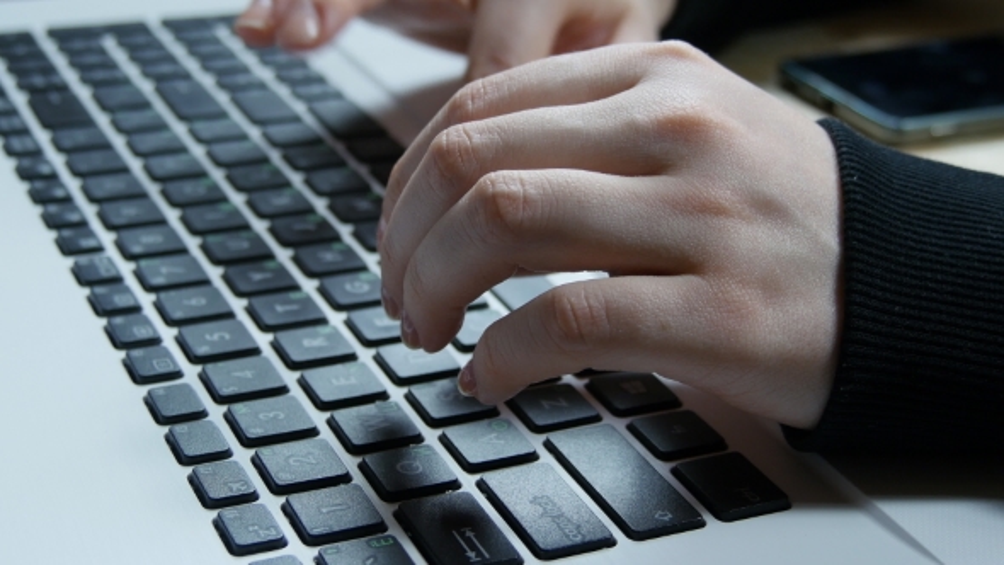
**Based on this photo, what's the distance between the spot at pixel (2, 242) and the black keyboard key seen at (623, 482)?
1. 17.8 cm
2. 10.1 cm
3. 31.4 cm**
1

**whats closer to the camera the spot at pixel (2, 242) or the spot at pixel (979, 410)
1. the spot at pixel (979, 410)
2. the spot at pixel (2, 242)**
1

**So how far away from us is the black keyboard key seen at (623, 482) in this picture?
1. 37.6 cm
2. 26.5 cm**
1

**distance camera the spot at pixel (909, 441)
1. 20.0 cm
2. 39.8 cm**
2

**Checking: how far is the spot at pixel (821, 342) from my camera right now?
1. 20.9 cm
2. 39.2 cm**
2

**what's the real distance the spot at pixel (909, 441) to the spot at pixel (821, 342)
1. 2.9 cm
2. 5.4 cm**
1

